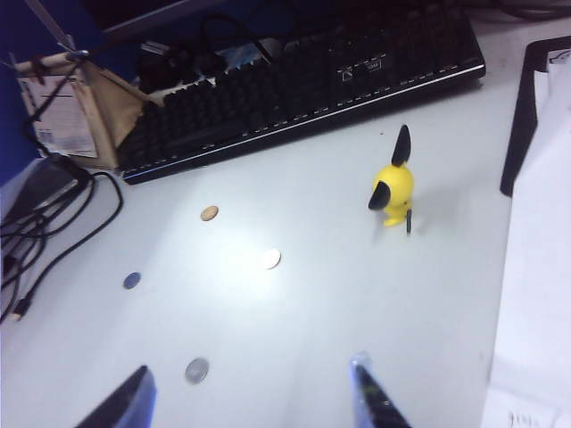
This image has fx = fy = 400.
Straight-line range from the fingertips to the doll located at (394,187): 21.7 centimetres.
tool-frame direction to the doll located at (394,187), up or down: Down.
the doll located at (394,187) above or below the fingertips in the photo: Above.
